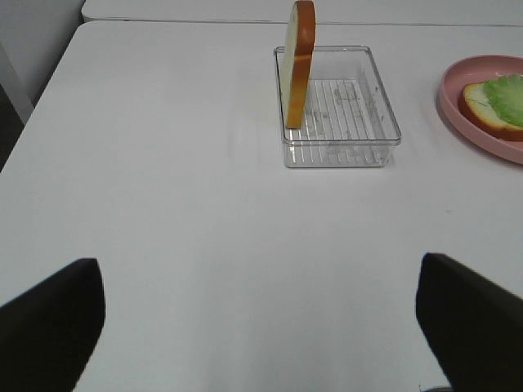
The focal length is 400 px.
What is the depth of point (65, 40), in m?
0.68
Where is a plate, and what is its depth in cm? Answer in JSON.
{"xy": [478, 69], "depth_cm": 59.0}
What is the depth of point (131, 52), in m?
0.63
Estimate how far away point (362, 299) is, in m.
0.37
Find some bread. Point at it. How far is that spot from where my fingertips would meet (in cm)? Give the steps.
Where the fingertips would meet: pixel (259, 284), depth ≈ 12.1 cm
Bread: pixel (475, 106), depth ≈ 52.2 cm
Forward = object depth − fingertip depth = 52.2 − 12.1 = 40.1 cm
Right of the fingertips ≈ 27.6 cm
Down from the fingertips ≈ -12.4 cm
Straight-line distance = √(forward² + right² + down²) = √(40.1² + 27.6² + (-12.4)²) = 50.2 cm
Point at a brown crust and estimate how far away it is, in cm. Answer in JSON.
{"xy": [503, 134], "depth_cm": 50.2}
